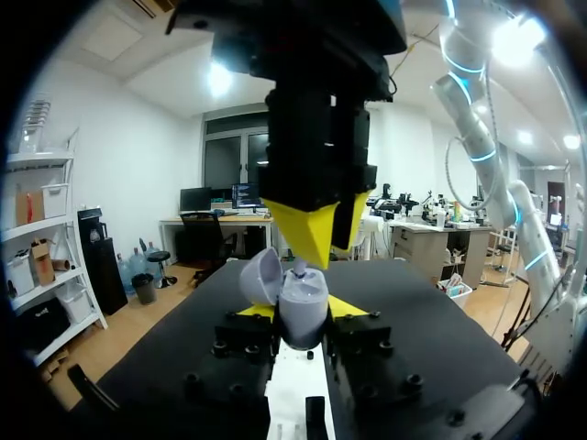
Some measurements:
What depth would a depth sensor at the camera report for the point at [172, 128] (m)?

2.20 m

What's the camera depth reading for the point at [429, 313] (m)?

0.32 m

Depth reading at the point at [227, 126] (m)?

2.81 m

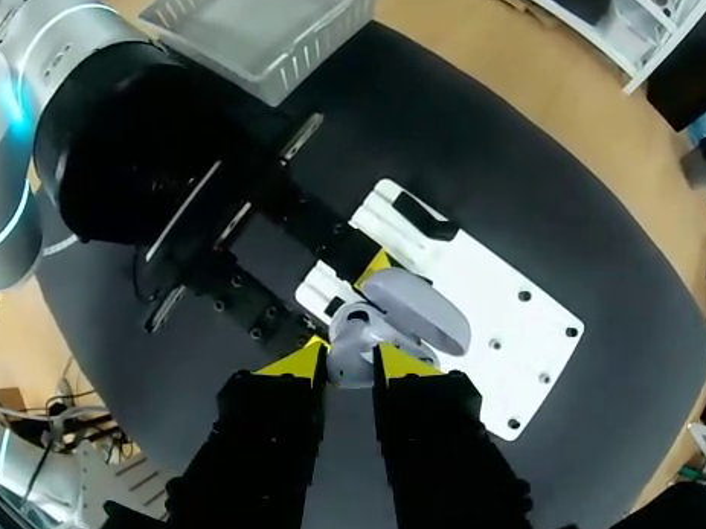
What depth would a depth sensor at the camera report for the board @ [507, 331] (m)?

0.31 m

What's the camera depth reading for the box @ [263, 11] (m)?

0.39 m

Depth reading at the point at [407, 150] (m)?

0.34 m

